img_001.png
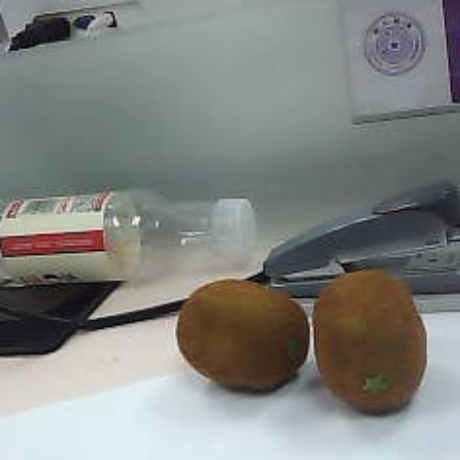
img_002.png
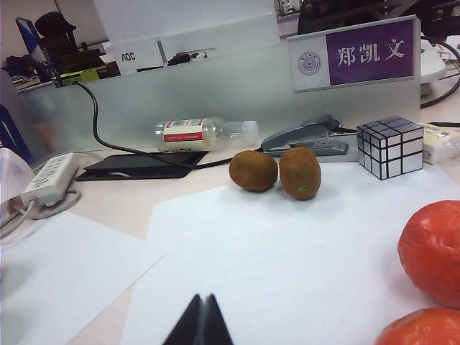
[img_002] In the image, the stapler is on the right.
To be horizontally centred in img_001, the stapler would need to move left.
